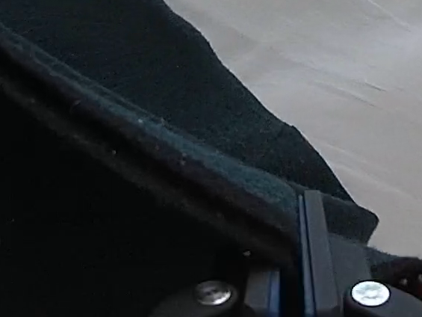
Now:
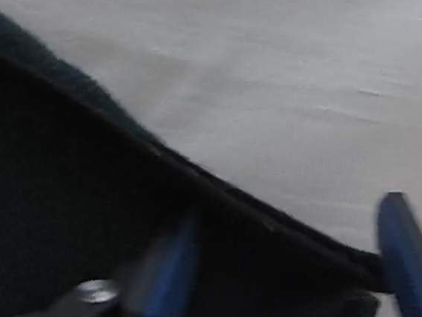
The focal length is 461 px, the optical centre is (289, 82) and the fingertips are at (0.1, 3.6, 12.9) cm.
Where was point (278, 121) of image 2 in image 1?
[308, 90]
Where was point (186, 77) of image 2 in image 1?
[251, 49]
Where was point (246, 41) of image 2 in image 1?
[292, 34]
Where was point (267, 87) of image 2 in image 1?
[304, 67]
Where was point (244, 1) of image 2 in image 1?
[295, 8]
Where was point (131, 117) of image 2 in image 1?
[218, 64]
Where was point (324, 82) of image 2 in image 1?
[343, 72]
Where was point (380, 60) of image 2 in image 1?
[382, 67]
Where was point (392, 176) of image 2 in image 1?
[378, 144]
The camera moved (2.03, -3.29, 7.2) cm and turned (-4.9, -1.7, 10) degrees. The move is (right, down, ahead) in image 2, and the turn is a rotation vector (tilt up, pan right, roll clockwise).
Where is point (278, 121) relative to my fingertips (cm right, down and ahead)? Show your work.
Match in image 1: (308, 90)
Lens distortion: small
Corrected for the turn = (308, 90) rotated by (4.9, 1.7, -10) degrees = (319, 46)
Parallax in y = 46 − 121 = -75 px
Pixels from centre = 46 − 82 = -36 px
Depth = (focal length × move down − pixels from centre × move ahead) ÷ parallax = (461 × (-3.29) − (-36) × 7.2) ÷ (-75) = (-1516.69 − (-259.2)) ÷ (-75) = -1257.49 ÷ (-75) = 16.8 cm
Right of the camera = (x − centre x) × depth ÷ focal length = (278 − 289) × 16.8 ÷ 461 = -0.4 cm
Down from the camera = (y − centre y) × depth ÷ focal length = (121 − 82) × 16.8 ÷ 461 = 1.4 cm
From the fingertips = (right, down, depth) − fingertips = (-0.4, 1.4, 16.8) − (0.1, 3.6, 12.9) = (-0.5, -2.2, 3.9) cm
Between the fingers? no
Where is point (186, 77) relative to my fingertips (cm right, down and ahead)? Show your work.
Match in image 1: (251, 49)
Lens distortion: small
Corrected for the turn = (251, 49) rotated by (4.9, 1.7, -10) degrees = (256, 15)
Parallax in x = 256 − 186 = 70 px
Pixels from centre = 256 − 289 = -33 px
Depth = (focal length × move right − pixels from centre × move ahead) ÷ parallax = (461 × 2.03 − (-33) × 7.2) ÷ 70 = (935.83 − (-237.6)) ÷ 70 = 1173.43 ÷ 70 = 16.8 cm
Right of the camera = (x − centre x) × depth ÷ focal length = (186 − 289) × 16.8 ÷ 461 = -3.8 cm
Down from the camera = (y − centre y) × depth ÷ focal length = (77 − 82) × 16.8 ÷ 461 = -0.2 cm
From the fingertips = (right, down, depth) − fingertips = (-3.8, -0.2, 16.8) − (0.1, 3.6, 12.9) = (-3.9, -3.8, 3.9) cm
Between the fingers? no
